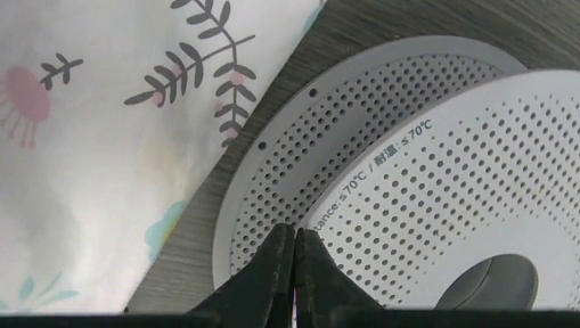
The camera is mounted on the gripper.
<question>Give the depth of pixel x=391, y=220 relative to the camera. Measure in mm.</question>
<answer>Roughly 155 mm</answer>
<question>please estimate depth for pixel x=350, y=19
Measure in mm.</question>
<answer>Roughly 197 mm</answer>
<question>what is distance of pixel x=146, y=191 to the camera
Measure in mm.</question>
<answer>Roughly 170 mm</answer>
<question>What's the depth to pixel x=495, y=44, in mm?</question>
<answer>Roughly 226 mm</answer>
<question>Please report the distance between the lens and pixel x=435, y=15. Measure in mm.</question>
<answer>Roughly 209 mm</answer>
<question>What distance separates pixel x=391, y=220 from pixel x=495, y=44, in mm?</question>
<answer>Roughly 119 mm</answer>
